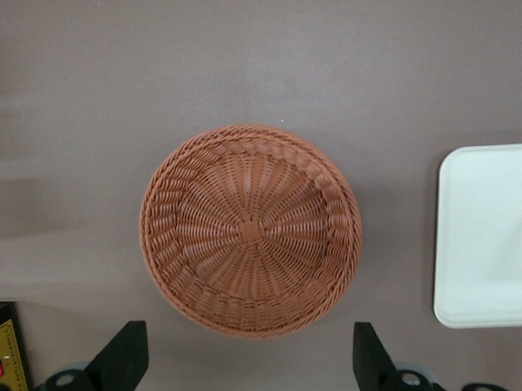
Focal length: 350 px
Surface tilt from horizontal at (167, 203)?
Roughly 59°.
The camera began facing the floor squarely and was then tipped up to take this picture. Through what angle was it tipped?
Roughly 12°.
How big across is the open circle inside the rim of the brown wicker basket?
Roughly 27.3 cm.
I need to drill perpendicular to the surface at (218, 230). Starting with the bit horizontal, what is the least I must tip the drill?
Roughly 89°.
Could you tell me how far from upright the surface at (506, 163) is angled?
Roughly 90°.
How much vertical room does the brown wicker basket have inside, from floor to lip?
Roughly 4.8 cm.
